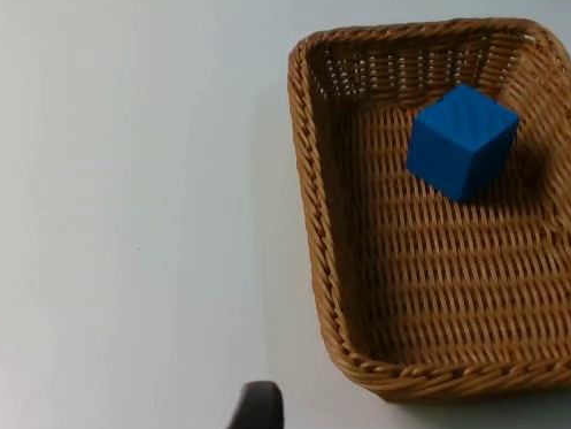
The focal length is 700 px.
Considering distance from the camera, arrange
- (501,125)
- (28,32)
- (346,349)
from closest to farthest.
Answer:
(346,349) < (501,125) < (28,32)

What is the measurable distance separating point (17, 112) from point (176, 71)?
0.138 metres

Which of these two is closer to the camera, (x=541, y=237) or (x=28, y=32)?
(x=541, y=237)

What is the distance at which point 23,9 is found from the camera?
2.249ft

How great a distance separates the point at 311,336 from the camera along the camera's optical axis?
1.466 feet

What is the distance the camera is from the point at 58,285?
18.77 inches

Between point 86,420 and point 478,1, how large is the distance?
506 millimetres

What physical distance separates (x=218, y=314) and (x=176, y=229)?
0.263 ft

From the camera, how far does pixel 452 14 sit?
2.165 feet

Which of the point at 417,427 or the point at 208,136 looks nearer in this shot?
the point at 417,427

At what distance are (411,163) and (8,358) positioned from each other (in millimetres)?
305

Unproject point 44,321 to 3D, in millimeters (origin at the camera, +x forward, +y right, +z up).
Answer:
(459, -158, -70)

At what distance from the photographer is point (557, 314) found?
446mm

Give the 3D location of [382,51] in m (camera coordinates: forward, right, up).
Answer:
(0.547, 0.074, 0.125)

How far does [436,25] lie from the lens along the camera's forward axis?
0.543 m

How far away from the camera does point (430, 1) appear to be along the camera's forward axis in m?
0.673

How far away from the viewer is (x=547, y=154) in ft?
1.669

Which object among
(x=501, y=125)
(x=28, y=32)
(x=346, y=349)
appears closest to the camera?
(x=346, y=349)

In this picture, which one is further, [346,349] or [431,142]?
[431,142]

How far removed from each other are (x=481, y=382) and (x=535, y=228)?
0.167 meters

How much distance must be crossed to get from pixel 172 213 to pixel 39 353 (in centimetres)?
13.6

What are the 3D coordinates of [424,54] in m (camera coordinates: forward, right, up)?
(0.550, 0.107, 0.123)

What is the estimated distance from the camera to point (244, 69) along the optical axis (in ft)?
2.031
